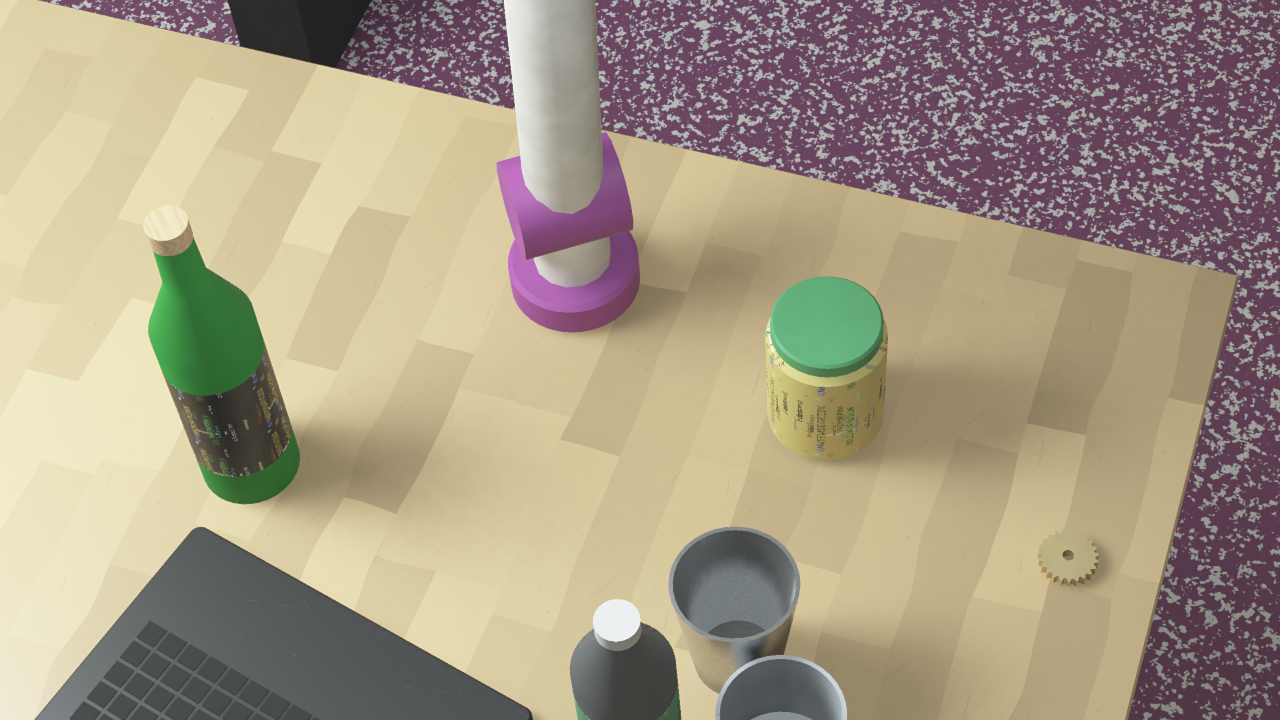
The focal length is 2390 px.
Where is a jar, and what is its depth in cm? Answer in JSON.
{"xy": [826, 368], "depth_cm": 171.1}
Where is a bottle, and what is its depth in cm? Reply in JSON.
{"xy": [624, 669], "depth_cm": 152.1}
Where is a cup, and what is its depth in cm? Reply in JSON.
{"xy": [733, 599], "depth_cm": 171.6}
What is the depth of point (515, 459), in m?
1.83
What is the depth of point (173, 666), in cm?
172.9
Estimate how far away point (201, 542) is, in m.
1.79
